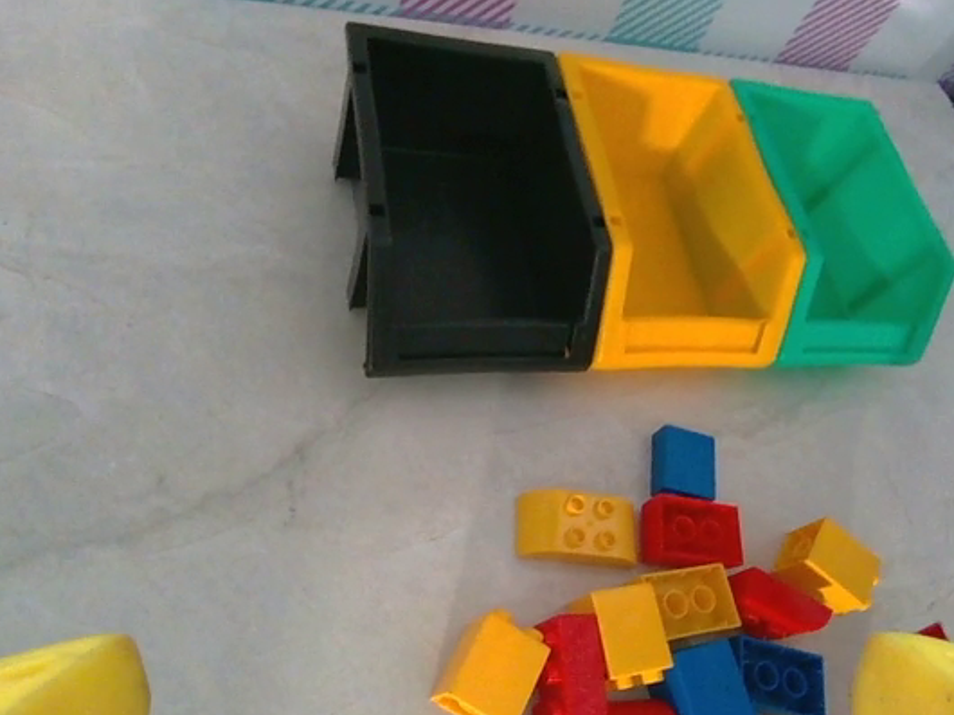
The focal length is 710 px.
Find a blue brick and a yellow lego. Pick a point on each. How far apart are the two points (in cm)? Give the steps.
Blue brick: at (681, 452), depth ≈ 38.7 cm
Yellow lego: at (494, 669), depth ≈ 29.3 cm
Offset across the image ≈ 13.2 cm
Depth offset = 38.7 - 29.3 = 9.4 cm
Distance = √(offset across the image² + depth offset²) = √(13.2² + 9.4²) = 16.2 cm
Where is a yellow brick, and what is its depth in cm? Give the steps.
Pixel: (693, 597)
Edges: (685, 569), (697, 633)
Apparent span = √((697 - 685)² + (633 - 569)²) = 65 px
True span ≈ 3.1 cm
Distance from the camera = focal length × true span / apparent span = 710 × 3.1 / 65 = 33.9 cm
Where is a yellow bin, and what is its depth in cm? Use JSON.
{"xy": [706, 272], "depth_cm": 45.3}
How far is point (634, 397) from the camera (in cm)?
41.5
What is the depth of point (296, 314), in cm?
37.1
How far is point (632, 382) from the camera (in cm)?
41.8
